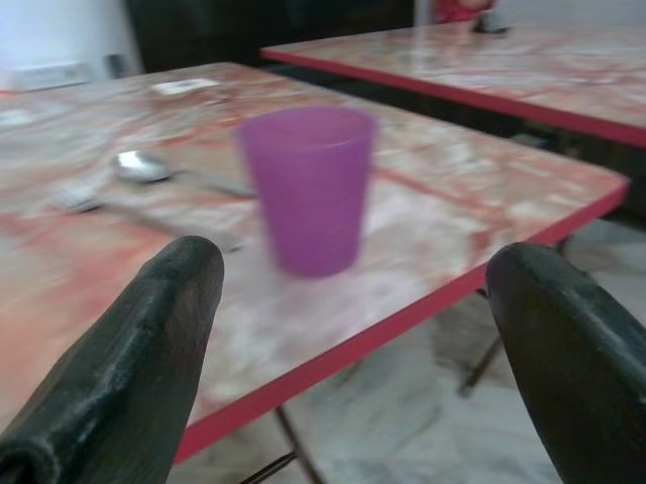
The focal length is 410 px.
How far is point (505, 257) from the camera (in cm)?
9.2
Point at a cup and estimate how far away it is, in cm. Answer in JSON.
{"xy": [308, 186], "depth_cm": 19.3}
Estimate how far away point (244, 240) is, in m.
0.27
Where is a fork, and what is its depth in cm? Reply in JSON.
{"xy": [81, 195], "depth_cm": 34.2}
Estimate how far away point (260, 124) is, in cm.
22.3
